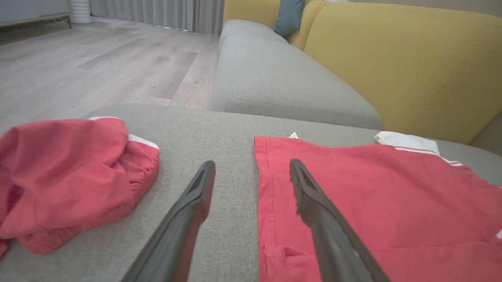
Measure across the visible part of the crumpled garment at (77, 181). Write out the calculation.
Real span ≈ 9.5 cm
Opposite edges: (73, 119), (81, 231)
Apparent span = sqrt((81 - 73)^2 + (231 - 119)^2) = 112 px
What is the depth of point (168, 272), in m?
0.053
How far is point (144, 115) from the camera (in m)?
0.324
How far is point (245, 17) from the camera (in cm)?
235.5
